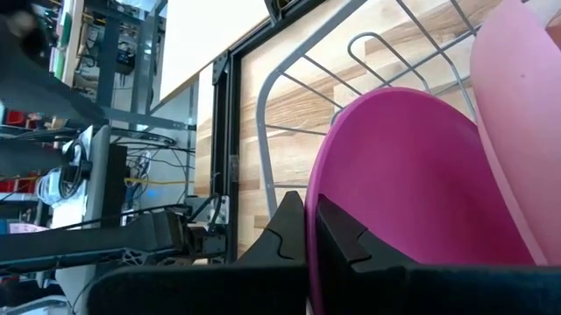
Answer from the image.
Prompt: Distance from camera: which is greater, the magenta plate at (x=412, y=175) or point (x=110, y=45)?
Response: Point (x=110, y=45).

Prompt: Tell me if point (x=200, y=213) is beyond 120 centimetres from the camera.
Response: No.

Prompt: camera to point (x=189, y=55) distance pls
Measure in centimeters.
Response: Approximately 84.4 centimetres.

